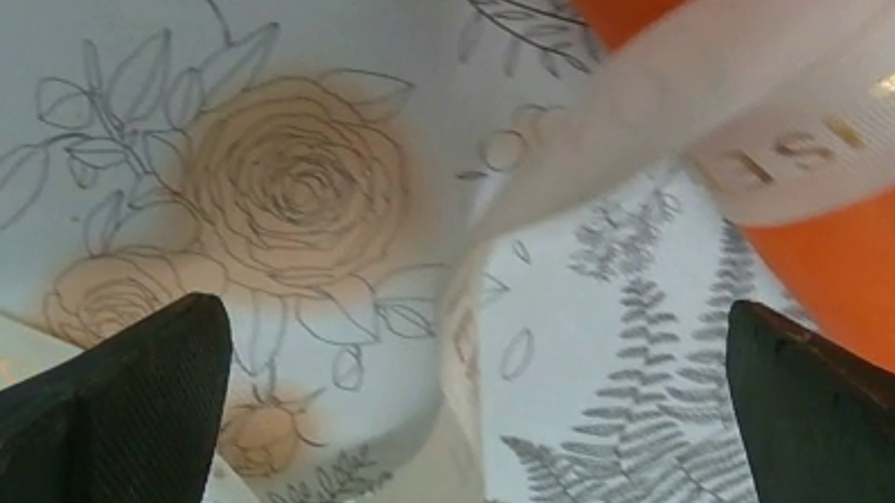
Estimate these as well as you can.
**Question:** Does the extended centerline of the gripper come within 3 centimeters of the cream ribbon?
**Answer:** nope

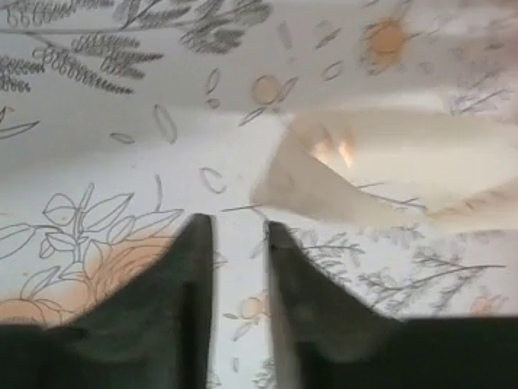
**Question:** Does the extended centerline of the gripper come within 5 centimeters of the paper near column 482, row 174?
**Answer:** nope

